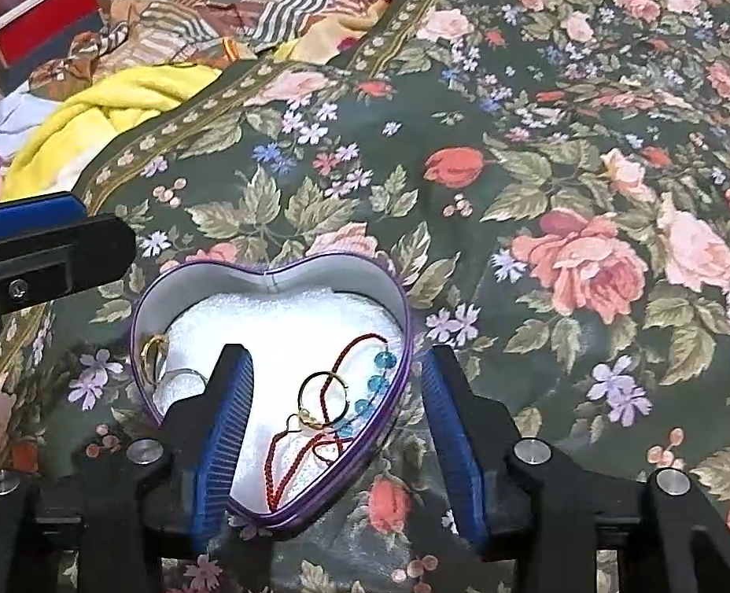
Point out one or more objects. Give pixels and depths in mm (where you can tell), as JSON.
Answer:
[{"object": "bed", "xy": [622, 160], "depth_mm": 230}, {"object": "heart tin", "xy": [158, 301], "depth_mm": 174}, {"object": "red cord", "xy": [288, 476]}]

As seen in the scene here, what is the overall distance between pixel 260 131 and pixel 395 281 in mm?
142

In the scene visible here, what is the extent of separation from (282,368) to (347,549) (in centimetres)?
6.9

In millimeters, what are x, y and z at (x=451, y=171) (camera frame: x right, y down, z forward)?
(42, -59, 227)

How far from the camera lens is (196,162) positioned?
24.6cm

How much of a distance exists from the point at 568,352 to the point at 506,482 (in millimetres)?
111

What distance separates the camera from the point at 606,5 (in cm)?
47.3

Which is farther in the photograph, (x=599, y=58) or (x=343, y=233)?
(x=599, y=58)

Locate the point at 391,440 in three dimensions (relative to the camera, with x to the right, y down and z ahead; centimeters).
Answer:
(1.0, 5.5, 18.0)

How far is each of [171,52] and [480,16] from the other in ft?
1.582

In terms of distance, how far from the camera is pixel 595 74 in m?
0.432

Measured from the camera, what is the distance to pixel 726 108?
40.1 centimetres

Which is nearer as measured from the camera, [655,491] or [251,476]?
[655,491]

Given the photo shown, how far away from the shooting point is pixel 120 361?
0.188 meters

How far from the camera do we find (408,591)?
0.472 feet

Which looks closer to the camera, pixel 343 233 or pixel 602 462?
pixel 602 462

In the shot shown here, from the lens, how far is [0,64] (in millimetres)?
754

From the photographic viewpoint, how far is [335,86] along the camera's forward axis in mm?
277
